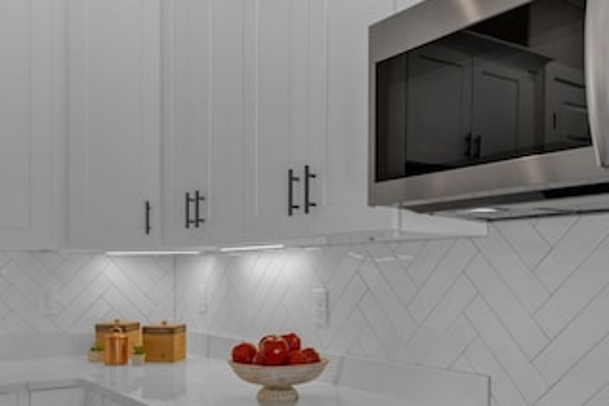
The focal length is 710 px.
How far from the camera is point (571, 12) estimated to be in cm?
118

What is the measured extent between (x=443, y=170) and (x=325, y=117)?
0.52 metres

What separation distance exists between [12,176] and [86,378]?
0.83m

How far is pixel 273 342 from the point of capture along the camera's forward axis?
197 centimetres

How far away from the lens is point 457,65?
140 centimetres

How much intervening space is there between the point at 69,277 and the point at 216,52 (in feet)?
4.21

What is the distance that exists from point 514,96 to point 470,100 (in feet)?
0.34

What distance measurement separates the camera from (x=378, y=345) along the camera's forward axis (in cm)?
210

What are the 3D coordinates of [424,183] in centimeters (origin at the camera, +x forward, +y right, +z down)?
(144, 24, -4)

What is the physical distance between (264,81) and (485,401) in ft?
3.56

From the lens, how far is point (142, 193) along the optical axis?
2.78m

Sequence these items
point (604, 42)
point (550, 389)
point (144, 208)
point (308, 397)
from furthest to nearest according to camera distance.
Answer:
point (144, 208) → point (308, 397) → point (550, 389) → point (604, 42)

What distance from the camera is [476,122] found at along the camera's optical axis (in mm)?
1352

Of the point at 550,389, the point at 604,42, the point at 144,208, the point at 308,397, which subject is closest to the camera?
the point at 604,42

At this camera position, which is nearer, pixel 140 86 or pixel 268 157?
pixel 268 157

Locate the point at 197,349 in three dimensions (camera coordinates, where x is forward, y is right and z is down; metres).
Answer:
(3.01, -0.46, 0.63)

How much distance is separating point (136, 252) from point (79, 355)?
0.52m

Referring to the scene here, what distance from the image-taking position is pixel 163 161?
2768mm

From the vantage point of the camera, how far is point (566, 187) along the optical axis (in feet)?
4.19

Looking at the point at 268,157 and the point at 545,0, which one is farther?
the point at 268,157

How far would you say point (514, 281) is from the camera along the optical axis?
1.73m

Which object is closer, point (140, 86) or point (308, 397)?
point (308, 397)

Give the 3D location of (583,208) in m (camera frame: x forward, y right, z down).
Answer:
(1.54, 0.59, 0.02)
